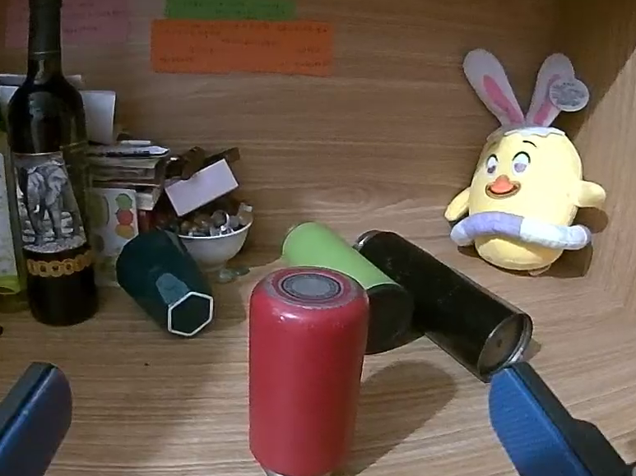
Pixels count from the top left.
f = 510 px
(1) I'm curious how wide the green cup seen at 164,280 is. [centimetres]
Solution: 6.2cm
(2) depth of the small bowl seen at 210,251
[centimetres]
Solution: 52.4cm
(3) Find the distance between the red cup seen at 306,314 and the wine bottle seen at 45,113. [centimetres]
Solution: 28.1cm
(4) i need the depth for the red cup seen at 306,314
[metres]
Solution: 0.228m
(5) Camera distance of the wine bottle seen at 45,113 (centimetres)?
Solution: 37.2cm
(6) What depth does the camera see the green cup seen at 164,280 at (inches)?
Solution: 16.4in
